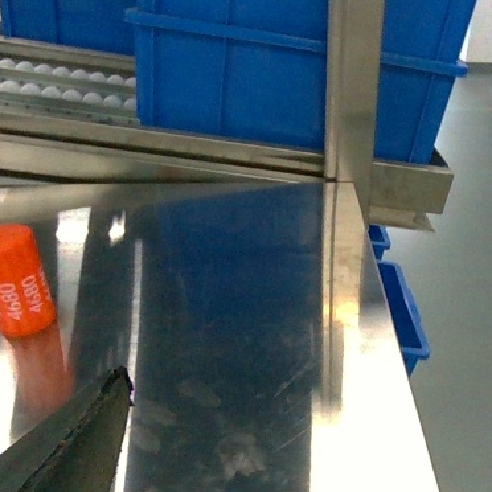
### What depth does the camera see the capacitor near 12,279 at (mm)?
Estimated at 411 mm.

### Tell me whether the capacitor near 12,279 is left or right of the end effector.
My answer: left.

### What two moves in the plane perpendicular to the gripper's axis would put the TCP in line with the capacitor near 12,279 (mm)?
The gripper should go 231 mm to the left and 147 mm down.

